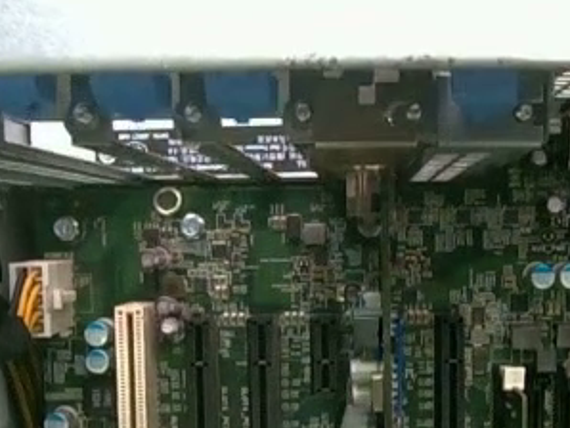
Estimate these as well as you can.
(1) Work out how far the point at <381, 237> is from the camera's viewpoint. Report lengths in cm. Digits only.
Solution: 23.6
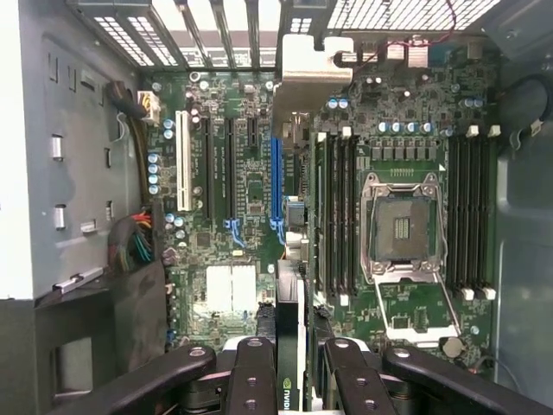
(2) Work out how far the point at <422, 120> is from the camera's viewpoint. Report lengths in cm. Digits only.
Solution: 31.1
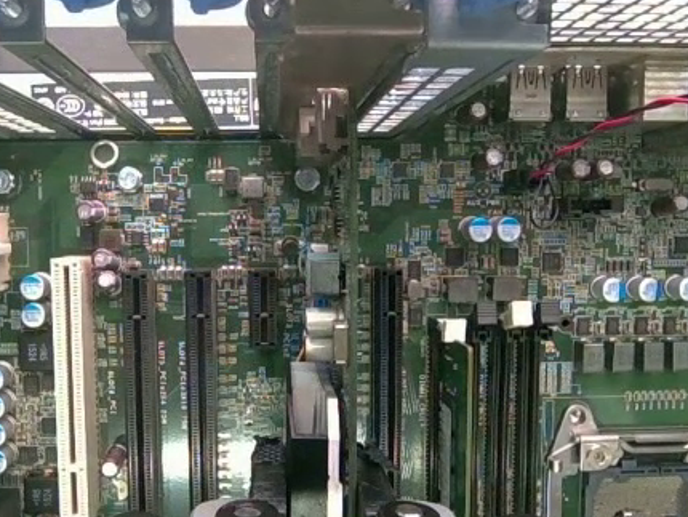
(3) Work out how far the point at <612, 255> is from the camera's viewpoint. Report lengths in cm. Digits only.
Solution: 22.3
